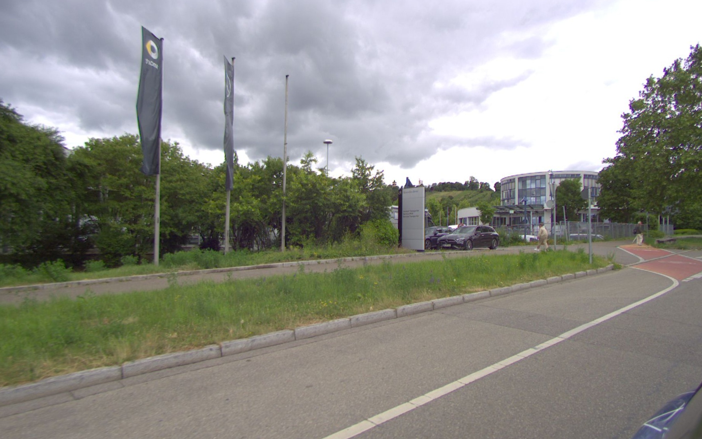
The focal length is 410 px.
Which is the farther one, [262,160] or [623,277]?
[262,160]

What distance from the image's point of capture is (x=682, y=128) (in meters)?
33.6

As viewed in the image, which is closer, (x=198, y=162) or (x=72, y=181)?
(x=72, y=181)

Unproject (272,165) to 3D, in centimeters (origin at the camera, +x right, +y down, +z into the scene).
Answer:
(-355, -234, 1815)

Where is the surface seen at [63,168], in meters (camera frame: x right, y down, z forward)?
(-9.88, -1.68, 13.48)

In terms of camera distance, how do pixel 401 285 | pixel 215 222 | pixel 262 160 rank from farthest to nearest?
pixel 262 160, pixel 215 222, pixel 401 285

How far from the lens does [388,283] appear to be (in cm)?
835

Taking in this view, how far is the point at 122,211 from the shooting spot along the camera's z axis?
17.5 meters

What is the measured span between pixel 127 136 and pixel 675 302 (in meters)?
18.6

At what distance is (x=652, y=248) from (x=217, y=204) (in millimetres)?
25953

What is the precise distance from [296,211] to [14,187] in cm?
926

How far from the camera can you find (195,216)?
17035mm

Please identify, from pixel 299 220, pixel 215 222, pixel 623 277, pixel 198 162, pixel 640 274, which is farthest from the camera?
pixel 198 162

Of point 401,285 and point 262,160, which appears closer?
point 401,285

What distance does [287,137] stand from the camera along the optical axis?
16820 mm

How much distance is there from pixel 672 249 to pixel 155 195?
28.8 metres

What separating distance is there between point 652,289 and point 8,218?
17.0 m

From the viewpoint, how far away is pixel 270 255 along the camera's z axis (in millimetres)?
14230

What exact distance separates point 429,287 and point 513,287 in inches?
91.9

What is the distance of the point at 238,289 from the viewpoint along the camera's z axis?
24.5 ft

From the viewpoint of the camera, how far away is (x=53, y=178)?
42.8ft

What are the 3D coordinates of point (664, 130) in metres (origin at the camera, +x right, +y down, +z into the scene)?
(28.08, -7.66, 37.95)

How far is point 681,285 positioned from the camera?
10.8 m
